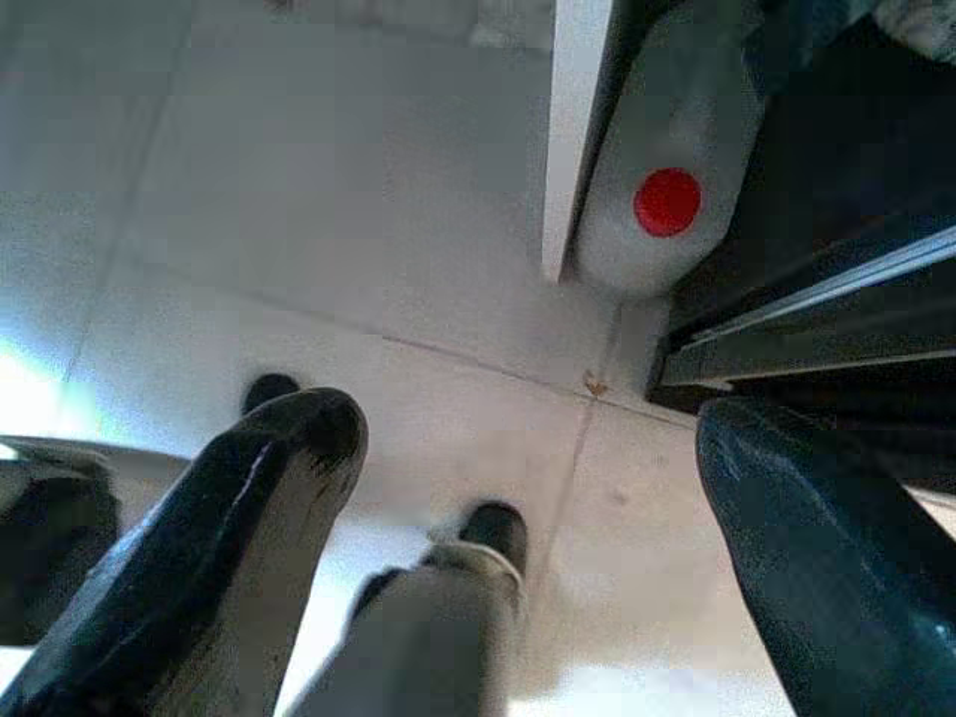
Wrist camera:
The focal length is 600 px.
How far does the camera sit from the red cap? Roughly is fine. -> 0.47 metres
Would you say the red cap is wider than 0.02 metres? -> yes
